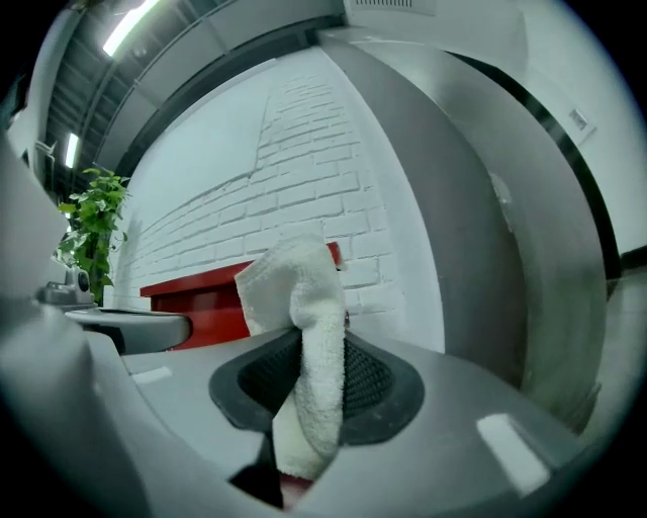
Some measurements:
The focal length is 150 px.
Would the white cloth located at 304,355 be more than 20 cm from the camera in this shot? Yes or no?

no

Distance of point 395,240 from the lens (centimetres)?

34.4 cm

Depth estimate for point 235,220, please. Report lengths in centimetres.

46.6 cm

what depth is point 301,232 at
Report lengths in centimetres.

40.2 cm

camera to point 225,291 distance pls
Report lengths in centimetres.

14.4 cm

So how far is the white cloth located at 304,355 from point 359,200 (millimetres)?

381 mm

